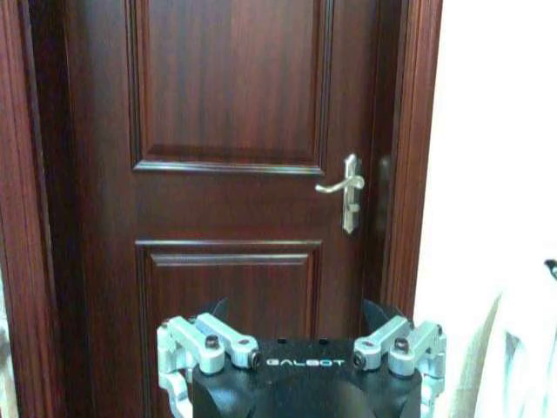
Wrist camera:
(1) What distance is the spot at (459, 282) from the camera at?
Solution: Around 69.0 cm
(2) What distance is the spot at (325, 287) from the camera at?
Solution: Around 75.2 cm
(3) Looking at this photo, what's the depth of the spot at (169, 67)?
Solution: Around 64.3 cm
